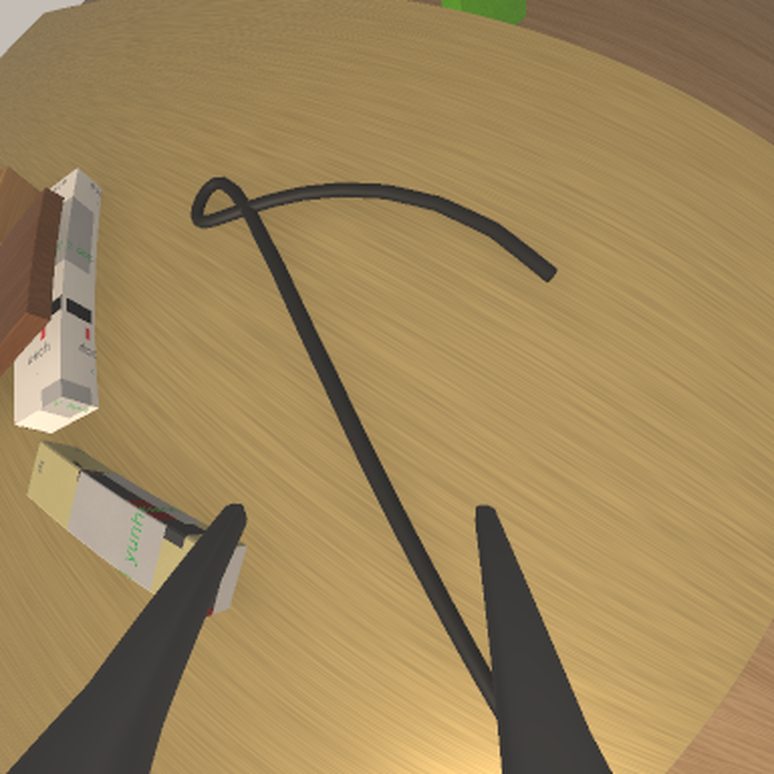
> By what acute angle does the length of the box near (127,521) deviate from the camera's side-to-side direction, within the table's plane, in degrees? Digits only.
19
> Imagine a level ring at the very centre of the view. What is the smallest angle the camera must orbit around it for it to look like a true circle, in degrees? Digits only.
18
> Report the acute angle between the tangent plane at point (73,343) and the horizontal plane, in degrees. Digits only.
90
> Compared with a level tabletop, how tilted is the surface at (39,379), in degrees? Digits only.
0
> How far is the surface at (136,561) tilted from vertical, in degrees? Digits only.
90
